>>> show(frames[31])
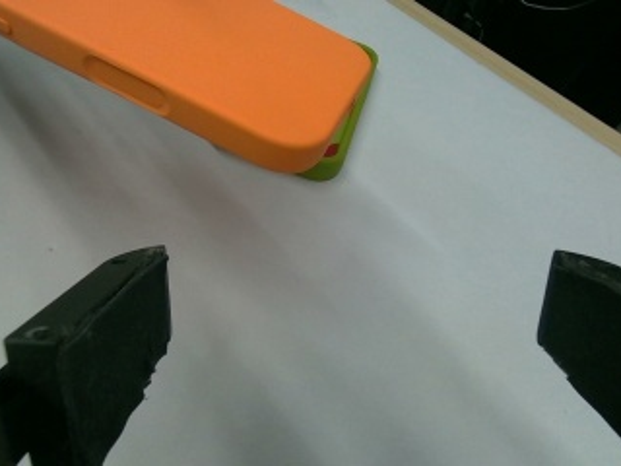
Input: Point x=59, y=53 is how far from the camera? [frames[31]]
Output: The camera is 0.113 m from point x=59, y=53.
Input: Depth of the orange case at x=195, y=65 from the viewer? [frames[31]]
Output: Its depth is about 0.118 m.
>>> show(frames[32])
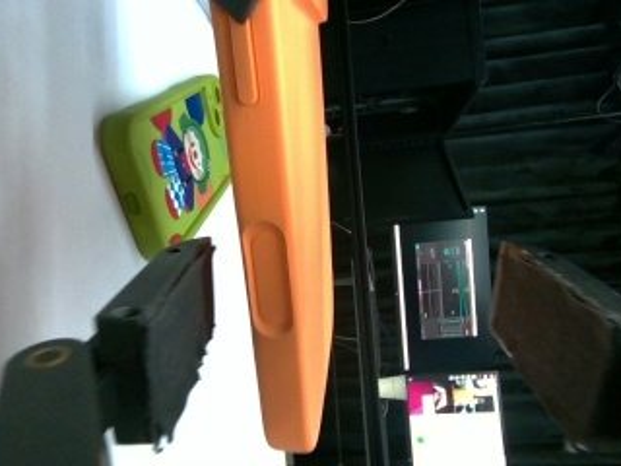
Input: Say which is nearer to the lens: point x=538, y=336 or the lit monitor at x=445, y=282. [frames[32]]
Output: point x=538, y=336
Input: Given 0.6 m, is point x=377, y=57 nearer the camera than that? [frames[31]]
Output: yes
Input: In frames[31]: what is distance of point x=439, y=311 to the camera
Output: Point x=439, y=311 sits about 0.198 m away.
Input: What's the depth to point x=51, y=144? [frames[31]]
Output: I'd say 0.210 m.
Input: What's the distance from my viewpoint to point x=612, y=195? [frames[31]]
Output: It's 0.293 m away.
